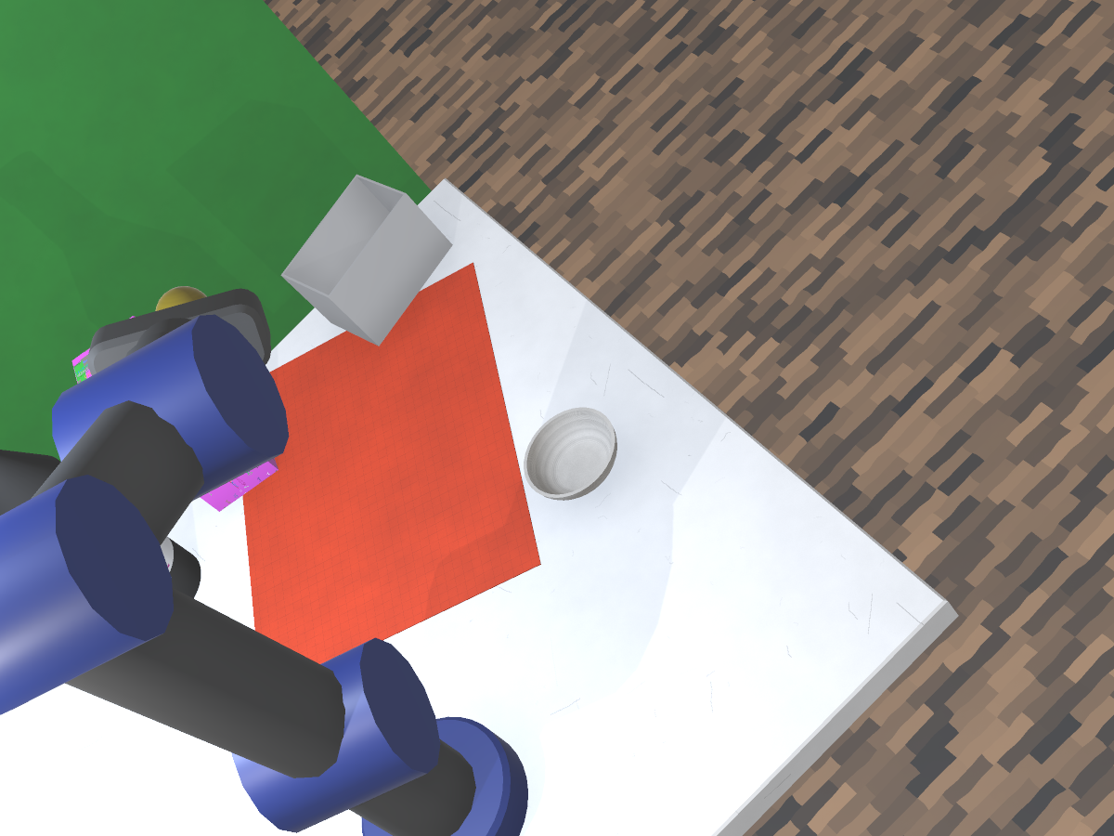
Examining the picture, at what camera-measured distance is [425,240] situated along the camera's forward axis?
5.351 feet

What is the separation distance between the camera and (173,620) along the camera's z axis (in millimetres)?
1009

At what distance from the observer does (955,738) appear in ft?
6.00

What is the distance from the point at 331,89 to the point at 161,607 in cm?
113.2

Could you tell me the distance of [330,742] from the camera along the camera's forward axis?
114.5cm

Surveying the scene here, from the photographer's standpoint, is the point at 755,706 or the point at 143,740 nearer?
the point at 755,706

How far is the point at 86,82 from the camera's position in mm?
1830

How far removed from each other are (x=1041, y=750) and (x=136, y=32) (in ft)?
3.93

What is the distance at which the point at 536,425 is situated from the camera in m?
1.49

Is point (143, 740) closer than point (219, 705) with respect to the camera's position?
No

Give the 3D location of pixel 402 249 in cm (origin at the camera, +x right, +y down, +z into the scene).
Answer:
(-14.4, -15.7, 161.5)

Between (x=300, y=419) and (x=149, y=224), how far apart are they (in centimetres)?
44.6

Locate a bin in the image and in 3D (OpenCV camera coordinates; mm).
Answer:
(376,267), at (-166, -138, 1601)

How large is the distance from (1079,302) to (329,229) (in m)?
0.91

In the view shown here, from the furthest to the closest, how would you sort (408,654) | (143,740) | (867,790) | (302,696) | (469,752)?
(867,790) → (143,740) → (408,654) → (469,752) → (302,696)

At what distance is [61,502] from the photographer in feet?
3.05

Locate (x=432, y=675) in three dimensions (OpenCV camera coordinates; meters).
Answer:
(-0.101, 0.208, 1.405)

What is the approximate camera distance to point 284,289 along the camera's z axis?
2102mm
